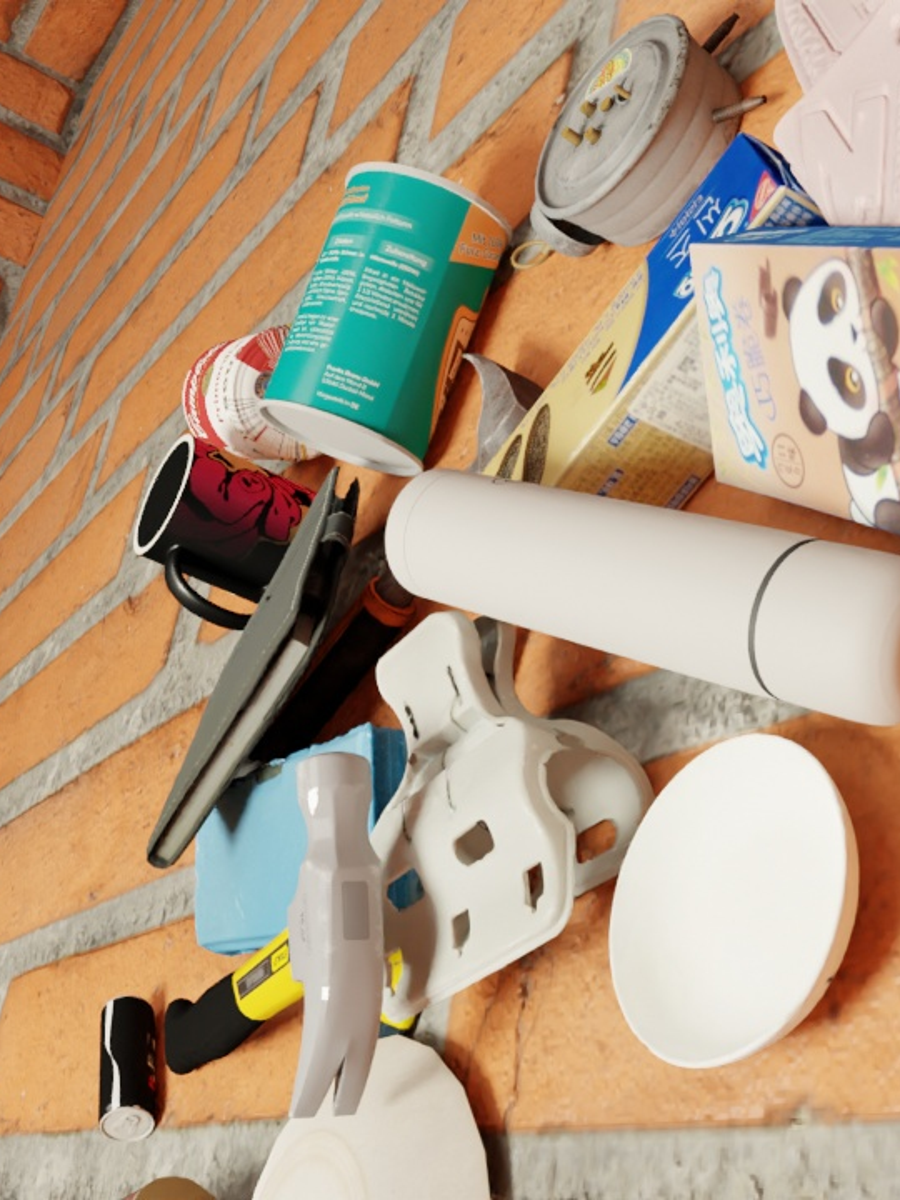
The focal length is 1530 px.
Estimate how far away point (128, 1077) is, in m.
0.854
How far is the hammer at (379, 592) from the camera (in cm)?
81.3
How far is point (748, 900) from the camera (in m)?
0.459
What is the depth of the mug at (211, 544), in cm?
95.7
